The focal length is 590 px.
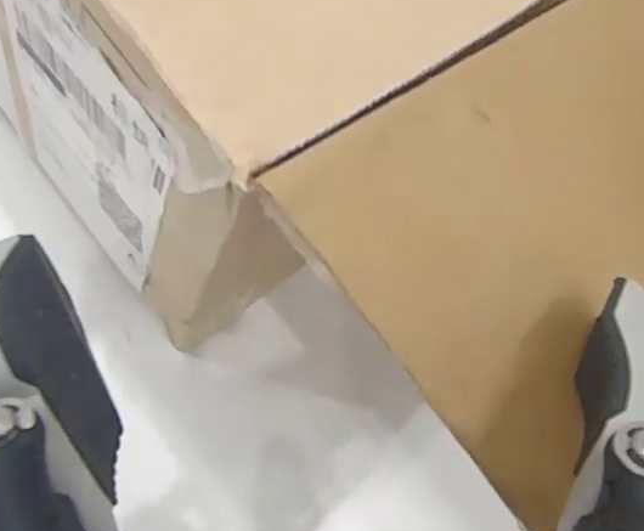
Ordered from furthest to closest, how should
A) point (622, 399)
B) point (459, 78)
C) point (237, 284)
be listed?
point (237, 284) > point (459, 78) > point (622, 399)

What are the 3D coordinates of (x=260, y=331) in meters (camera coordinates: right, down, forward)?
(-0.029, 0.031, 0.276)

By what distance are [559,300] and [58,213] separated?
22.0cm

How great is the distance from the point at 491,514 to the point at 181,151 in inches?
9.67

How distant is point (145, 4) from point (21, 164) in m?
0.174

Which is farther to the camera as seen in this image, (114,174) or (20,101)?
(20,101)

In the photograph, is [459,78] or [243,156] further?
[459,78]

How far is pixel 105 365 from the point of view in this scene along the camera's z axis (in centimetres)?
25.0

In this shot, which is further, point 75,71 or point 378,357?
point 378,357

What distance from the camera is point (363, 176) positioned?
12.6 centimetres

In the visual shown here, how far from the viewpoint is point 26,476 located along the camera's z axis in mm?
76

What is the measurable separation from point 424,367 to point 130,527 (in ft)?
0.566

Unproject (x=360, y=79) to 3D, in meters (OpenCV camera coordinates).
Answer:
(0.009, -0.043, 0.133)

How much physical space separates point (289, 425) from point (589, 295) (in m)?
0.163

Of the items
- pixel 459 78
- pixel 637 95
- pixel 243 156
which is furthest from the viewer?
pixel 637 95

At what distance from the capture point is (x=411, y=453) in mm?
286

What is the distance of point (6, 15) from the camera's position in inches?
6.82

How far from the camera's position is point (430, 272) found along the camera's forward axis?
0.125m

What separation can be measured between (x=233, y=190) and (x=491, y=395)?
69 millimetres

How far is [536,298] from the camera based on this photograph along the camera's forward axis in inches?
5.26

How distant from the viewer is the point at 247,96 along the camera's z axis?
0.406ft

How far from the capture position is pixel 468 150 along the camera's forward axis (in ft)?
0.456

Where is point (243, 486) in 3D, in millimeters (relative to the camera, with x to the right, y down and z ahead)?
(-34, 95, 251)
